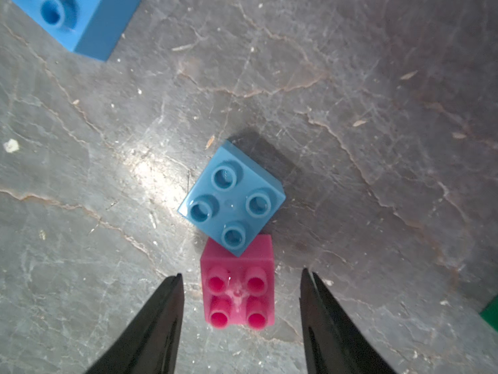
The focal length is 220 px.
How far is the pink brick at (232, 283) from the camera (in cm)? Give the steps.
True span ≈ 2.9 cm
Edges: (202, 286), (274, 281)
Apparent span = sqrt((274 - 202)^2 + (286 - 281)^2) = 72 px
Distance = focal length * true span / apparent span = 220 * 2.9 / 72 = 8.9 cm
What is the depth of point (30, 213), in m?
0.120
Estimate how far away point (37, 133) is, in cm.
11.0
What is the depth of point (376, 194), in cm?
10.4
